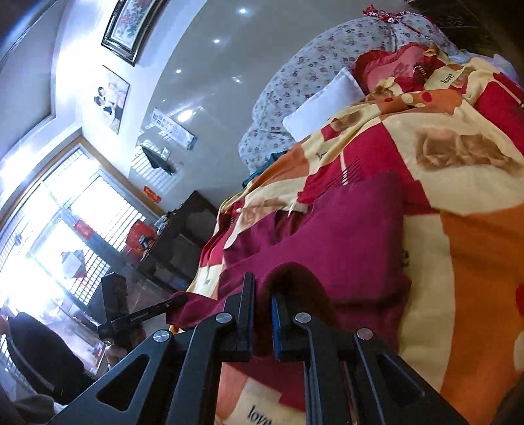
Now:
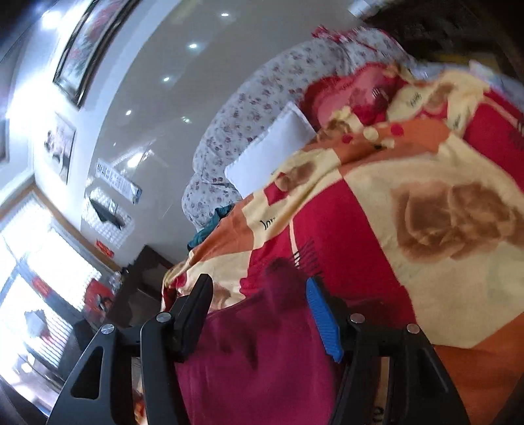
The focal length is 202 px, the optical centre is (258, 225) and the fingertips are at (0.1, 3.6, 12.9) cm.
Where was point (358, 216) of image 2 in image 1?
[390, 144]
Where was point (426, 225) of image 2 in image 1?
[437, 153]
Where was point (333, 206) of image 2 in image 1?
[373, 138]
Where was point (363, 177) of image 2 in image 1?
[395, 121]
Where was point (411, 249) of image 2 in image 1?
[425, 165]
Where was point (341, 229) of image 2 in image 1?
[378, 151]
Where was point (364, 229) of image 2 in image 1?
[394, 152]
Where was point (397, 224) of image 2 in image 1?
[417, 150]
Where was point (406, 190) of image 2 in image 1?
[426, 132]
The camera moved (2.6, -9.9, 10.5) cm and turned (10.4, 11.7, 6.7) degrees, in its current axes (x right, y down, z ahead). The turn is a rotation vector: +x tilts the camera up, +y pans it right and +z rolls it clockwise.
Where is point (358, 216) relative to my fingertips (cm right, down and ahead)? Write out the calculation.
In image 1: (390, 144)
Lens distortion: too large to triangulate
Depth ~ 24.2 cm
Right of the camera ~ 13.2 cm
Down from the camera ~ -1.1 cm
Offset = (right, down, depth) - fingertips = (13.2, -1.1, 24.2) - (0.1, 3.6, 12.9) = (13.1, -4.7, 11.3) cm
Between the fingers? no
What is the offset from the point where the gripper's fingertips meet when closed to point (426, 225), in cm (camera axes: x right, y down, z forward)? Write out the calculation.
In image 1: (437, 153)
Lens distortion: too large to triangulate
Depth ~ 17.3 cm
Right of the camera ~ 19.6 cm
Down from the camera ~ 0.1 cm
Offset = (right, down, depth) - fingertips = (19.6, 0.1, 17.3) - (0.1, 3.6, 12.9) = (19.5, -3.5, 4.4) cm
Between the fingers? no
